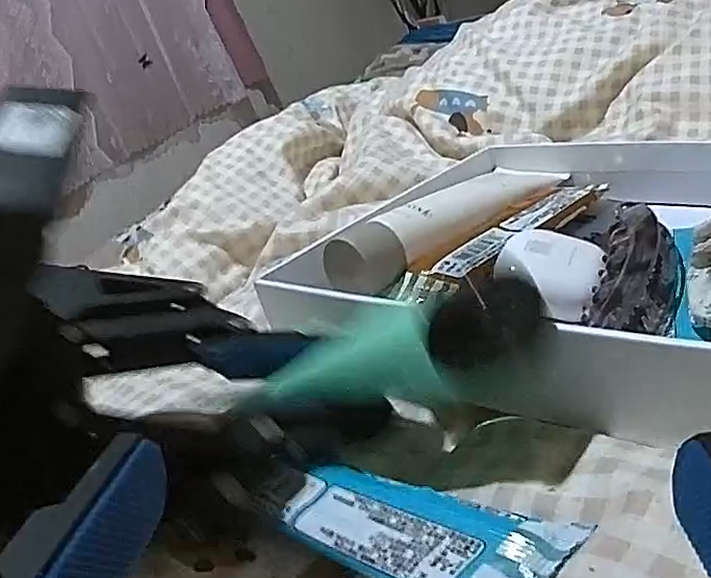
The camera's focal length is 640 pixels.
(1) quick check: the spot at pixel (299, 186) or the white box located at (686, 399) closer to cam?
Solution: the white box located at (686, 399)
(2) camera-to-spot at pixel (402, 65) minus camera-to-spot at pixel (658, 418)? Give it in cm. A rough figure will do.
Solution: 142 centimeters
(3) Between the spot at pixel (546, 425) and the spot at pixel (109, 494), what's closest to the camera?
Solution: the spot at pixel (109, 494)
(4) Which is nearer to us in this shot, the spot at pixel (668, 445) or the spot at pixel (20, 165)?
Solution: the spot at pixel (20, 165)
(5) How far off is the spot at pixel (109, 494) from the white box located at (686, 399)? Give it in cm. A rough figure will do.
Solution: 14 centimeters
(6) Determine the distance from the spot at pixel (20, 165) to the spot at pixel (668, 445). Give it in cm. A rough figure will do.
Solution: 17 centimeters
